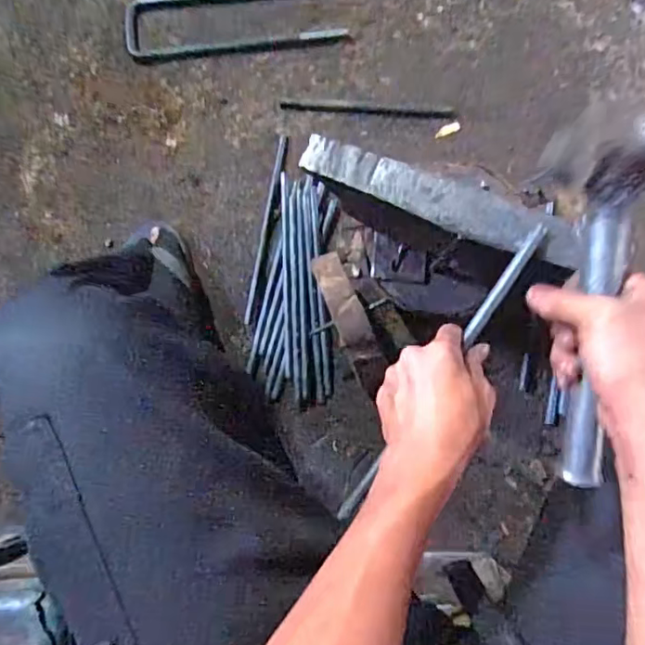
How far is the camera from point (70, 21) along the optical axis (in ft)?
3.174

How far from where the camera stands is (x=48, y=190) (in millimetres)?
927

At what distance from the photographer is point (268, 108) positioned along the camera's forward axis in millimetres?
919

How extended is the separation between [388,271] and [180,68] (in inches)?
21.01

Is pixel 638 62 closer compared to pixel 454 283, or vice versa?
pixel 454 283

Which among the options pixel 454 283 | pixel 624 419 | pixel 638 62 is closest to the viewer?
pixel 624 419

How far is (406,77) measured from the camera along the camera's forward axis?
928 millimetres

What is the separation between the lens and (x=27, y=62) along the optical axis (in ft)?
3.173

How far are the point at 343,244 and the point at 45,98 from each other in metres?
0.555

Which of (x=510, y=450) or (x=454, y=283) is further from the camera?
(x=510, y=450)

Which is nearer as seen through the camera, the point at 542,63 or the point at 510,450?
the point at 510,450

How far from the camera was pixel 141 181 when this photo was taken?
914 mm

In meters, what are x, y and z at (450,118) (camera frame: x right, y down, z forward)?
(0.204, -0.325, 0.905)

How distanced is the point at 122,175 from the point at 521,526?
801 mm

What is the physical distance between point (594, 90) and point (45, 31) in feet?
2.980

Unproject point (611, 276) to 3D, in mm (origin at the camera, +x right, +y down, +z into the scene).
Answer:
(185, -30, 362)

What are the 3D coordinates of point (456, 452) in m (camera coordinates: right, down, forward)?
(0.094, 0.091, 0.399)

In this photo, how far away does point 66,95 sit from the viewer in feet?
3.127

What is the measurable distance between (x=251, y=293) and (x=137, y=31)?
19.27 inches

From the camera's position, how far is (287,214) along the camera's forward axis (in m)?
0.866

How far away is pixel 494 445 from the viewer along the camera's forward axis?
82.6cm

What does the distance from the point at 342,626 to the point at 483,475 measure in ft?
1.816

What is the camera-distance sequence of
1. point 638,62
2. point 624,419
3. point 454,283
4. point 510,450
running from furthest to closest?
point 638,62 → point 510,450 → point 454,283 → point 624,419
